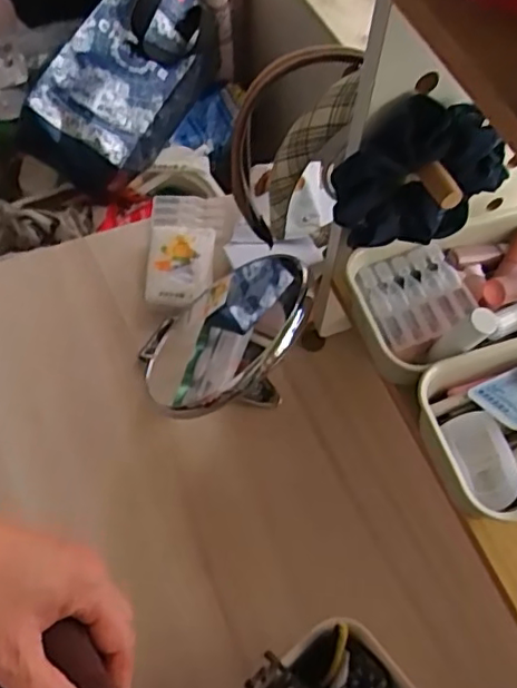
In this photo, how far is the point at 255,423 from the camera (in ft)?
1.755

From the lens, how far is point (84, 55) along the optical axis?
76.9cm

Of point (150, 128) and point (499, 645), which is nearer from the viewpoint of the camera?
point (499, 645)

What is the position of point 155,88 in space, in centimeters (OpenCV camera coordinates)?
(-12.4, -30.9, 79.7)

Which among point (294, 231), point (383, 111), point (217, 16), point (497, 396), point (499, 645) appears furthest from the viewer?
point (217, 16)

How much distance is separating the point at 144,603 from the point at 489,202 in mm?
388

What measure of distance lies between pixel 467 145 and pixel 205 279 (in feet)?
0.817

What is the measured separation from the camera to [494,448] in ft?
1.296

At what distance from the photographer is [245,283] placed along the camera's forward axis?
87.5 centimetres

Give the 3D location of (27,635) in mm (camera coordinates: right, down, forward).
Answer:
(-104, 131, 306)

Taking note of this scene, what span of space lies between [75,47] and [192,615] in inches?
24.87

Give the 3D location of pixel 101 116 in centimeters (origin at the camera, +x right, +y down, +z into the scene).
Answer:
(-17.9, -26.1, 75.7)

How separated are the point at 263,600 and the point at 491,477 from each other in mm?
196

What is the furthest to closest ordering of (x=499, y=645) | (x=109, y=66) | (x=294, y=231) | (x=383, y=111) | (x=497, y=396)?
(x=109, y=66) → (x=294, y=231) → (x=499, y=645) → (x=497, y=396) → (x=383, y=111)

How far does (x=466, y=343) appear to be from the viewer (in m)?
0.403

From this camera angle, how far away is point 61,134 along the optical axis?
0.739 meters

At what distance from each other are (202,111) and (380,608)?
707 millimetres

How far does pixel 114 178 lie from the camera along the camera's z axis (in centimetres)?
77.3

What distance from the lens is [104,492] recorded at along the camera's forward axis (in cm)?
49.1

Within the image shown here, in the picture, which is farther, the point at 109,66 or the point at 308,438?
the point at 109,66

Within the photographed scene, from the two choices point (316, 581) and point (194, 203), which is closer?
point (316, 581)

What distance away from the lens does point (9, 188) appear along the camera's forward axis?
81.1cm

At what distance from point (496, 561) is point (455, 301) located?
164 mm
